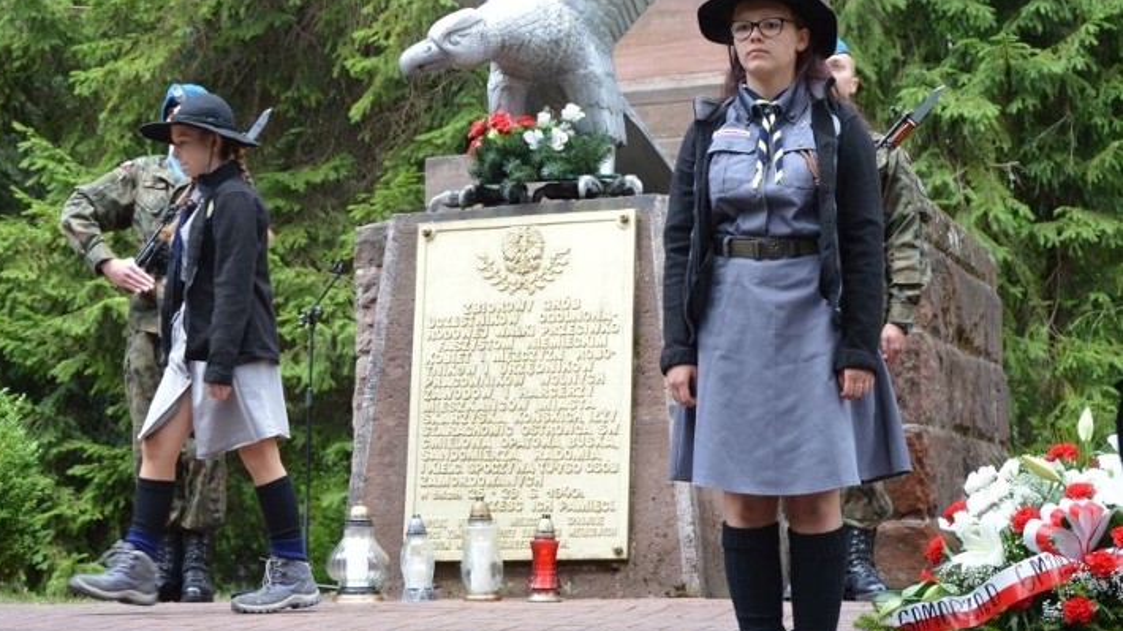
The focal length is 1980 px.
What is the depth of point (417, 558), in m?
7.584
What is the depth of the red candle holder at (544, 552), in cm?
740.6
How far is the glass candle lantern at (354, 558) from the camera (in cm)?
751.2
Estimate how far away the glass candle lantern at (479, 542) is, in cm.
748.4
